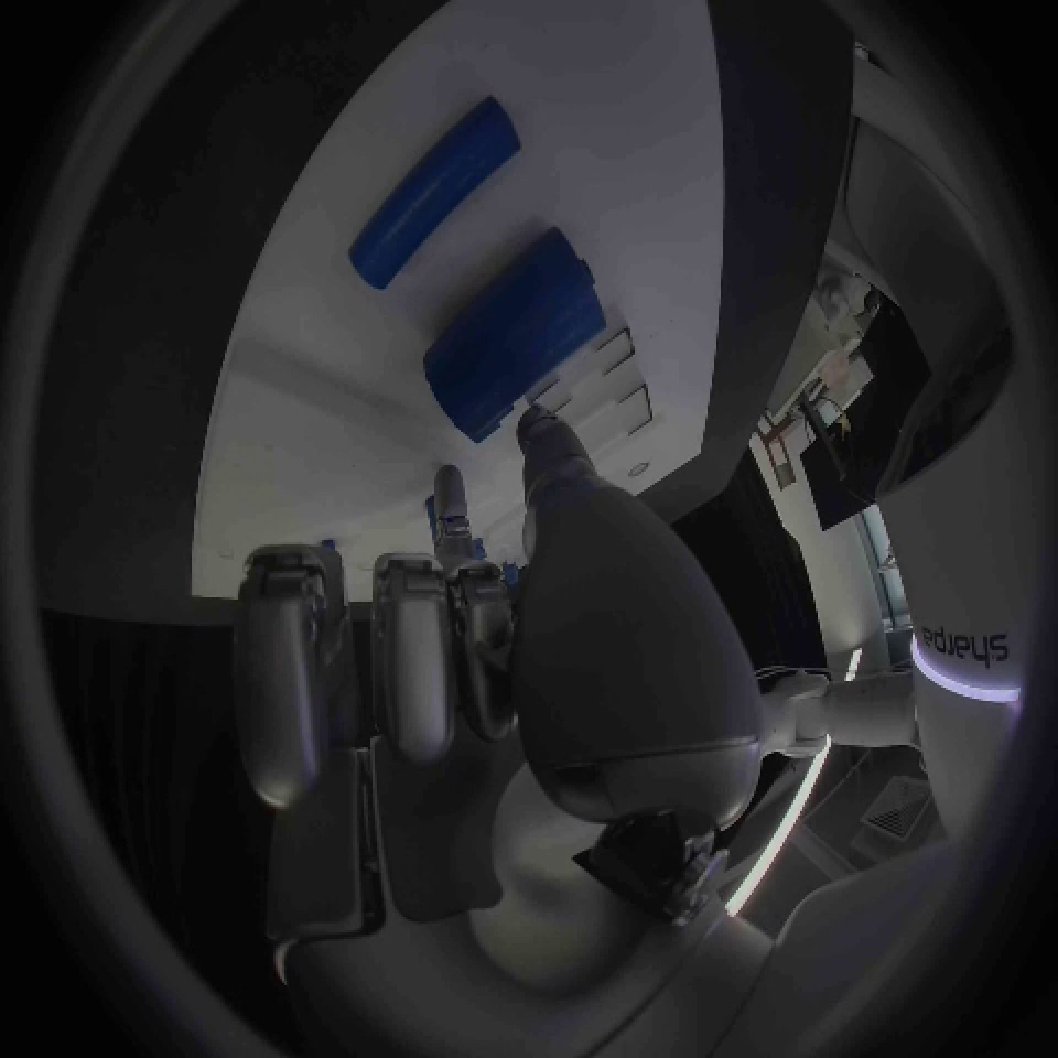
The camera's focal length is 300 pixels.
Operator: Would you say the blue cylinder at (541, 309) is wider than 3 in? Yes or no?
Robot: no
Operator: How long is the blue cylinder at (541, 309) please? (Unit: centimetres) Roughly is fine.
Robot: approx. 6 cm
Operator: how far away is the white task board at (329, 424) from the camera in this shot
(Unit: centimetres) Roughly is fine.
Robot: approx. 10 cm
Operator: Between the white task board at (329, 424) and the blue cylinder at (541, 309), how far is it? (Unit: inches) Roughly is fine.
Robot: approx. 3 in
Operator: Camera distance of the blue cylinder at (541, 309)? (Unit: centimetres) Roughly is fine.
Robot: approx. 8 cm
